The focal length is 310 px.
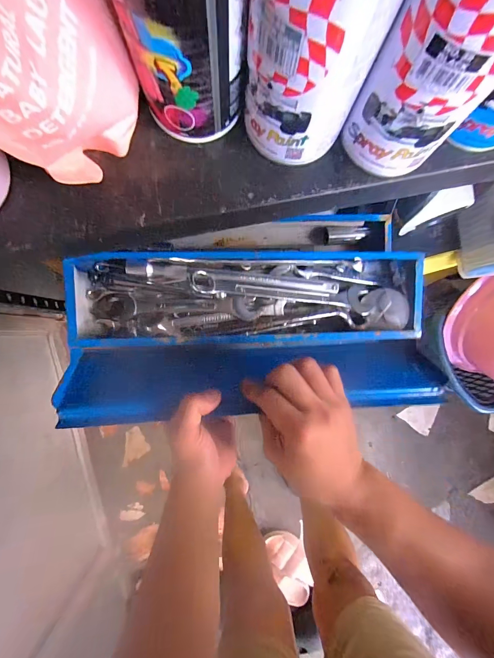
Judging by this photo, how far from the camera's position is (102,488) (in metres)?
0.996

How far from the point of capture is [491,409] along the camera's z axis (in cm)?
82.6

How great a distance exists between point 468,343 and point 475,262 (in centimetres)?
27.3

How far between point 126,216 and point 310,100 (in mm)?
127

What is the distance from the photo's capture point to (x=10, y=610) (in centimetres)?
64.0

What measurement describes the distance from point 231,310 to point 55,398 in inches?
7.92

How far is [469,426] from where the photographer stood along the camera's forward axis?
1.123 m

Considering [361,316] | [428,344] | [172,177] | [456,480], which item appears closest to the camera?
[172,177]

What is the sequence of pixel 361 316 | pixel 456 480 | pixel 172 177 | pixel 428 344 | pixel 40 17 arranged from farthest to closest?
1. pixel 456 480
2. pixel 428 344
3. pixel 361 316
4. pixel 172 177
5. pixel 40 17

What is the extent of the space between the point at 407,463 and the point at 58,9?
126.6 centimetres

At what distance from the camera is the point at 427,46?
143mm

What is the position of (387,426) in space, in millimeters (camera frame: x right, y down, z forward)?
(486, 344, 1071)

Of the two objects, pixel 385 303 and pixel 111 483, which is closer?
pixel 385 303

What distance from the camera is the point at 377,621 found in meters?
0.499

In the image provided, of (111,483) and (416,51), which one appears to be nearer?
(416,51)

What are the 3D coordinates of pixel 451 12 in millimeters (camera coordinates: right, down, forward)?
(79, -122, 130)

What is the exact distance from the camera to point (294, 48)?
0.141m

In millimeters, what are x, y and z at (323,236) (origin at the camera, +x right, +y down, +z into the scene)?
(104, -126, 442)

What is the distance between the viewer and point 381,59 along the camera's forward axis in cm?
16.5

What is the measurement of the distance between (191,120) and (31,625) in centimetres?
103.0

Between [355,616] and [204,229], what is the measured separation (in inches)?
26.72

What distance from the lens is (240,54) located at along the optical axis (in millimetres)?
172

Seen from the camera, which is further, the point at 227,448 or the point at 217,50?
the point at 227,448
